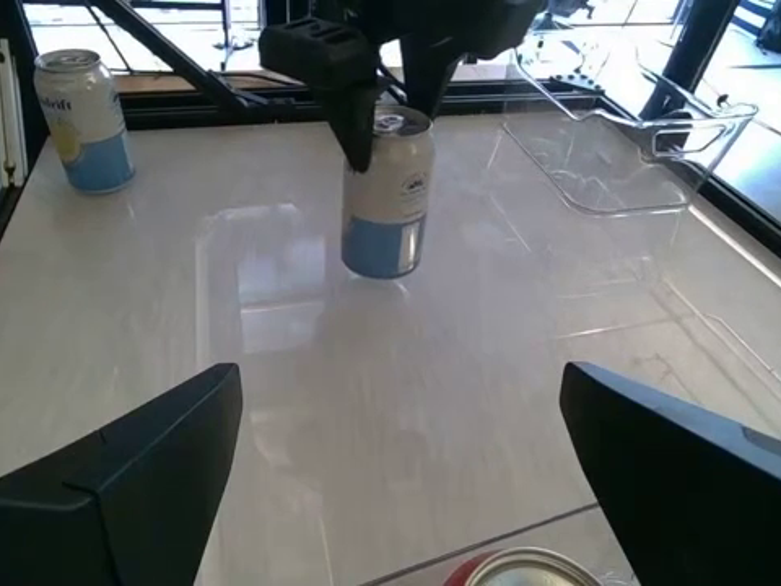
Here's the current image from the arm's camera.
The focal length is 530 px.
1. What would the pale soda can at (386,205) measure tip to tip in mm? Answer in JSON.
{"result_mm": 130}
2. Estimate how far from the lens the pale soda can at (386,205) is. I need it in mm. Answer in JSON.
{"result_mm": 377}
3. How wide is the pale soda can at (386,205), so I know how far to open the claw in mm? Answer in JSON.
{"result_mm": 61}
